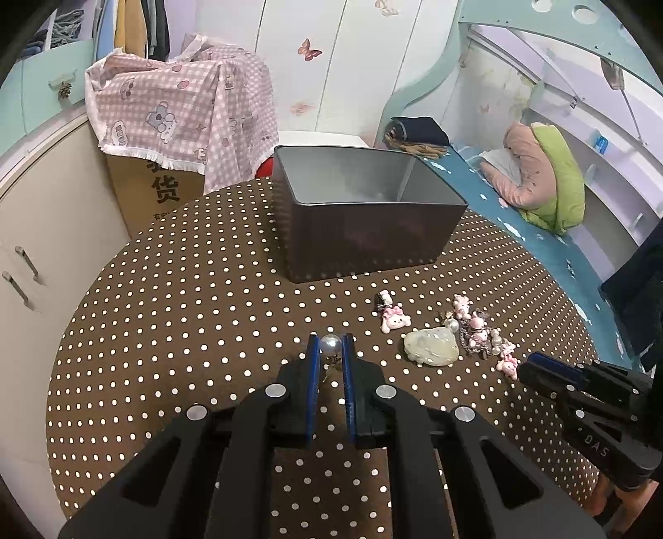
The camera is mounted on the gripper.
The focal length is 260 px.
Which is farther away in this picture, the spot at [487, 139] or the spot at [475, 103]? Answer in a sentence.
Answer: For the spot at [487, 139] versus the spot at [475, 103], the deeper object is the spot at [487, 139].
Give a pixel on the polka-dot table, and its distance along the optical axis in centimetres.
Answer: [187, 324], 15.0 cm
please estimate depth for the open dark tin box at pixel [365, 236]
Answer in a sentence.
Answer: The open dark tin box at pixel [365, 236] is at a depth of 17.4 cm.
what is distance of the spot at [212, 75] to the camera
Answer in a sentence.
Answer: In this image, the depth of the spot at [212, 75] is roughly 44.8 cm.
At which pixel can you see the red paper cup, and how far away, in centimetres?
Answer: No red paper cup in view, so I can't say.
